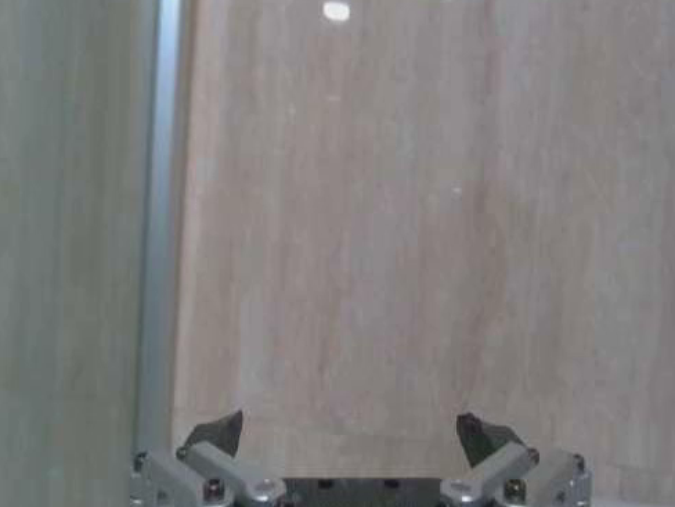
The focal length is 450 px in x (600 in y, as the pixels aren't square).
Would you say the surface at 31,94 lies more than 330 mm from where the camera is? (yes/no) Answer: Yes
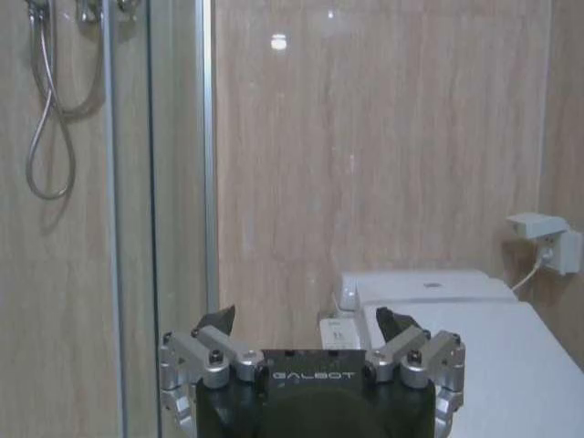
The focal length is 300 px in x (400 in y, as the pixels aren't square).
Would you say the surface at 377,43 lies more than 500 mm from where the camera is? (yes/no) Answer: Yes
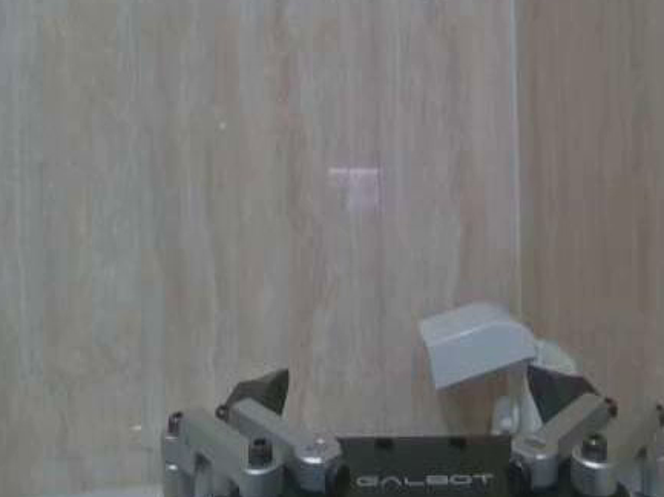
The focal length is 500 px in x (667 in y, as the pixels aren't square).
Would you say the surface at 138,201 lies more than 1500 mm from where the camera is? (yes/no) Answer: No
